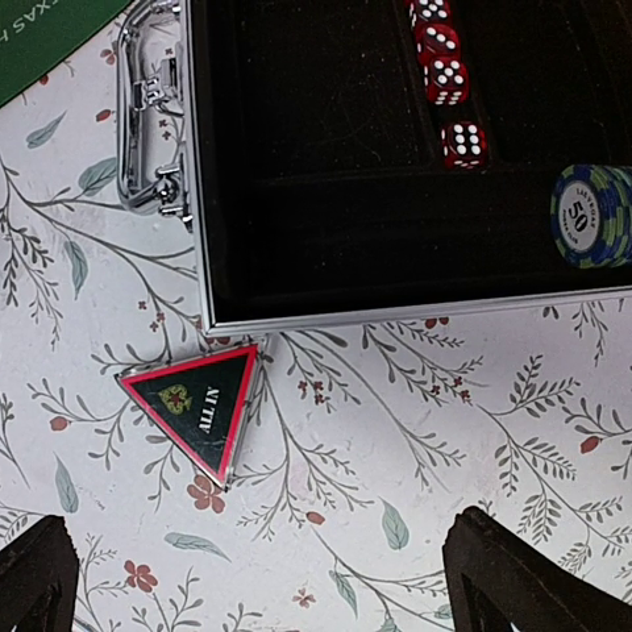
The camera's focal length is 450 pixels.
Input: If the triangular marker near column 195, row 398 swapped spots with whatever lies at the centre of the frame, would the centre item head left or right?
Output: left
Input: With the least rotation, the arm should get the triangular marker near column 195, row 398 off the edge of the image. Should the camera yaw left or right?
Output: right
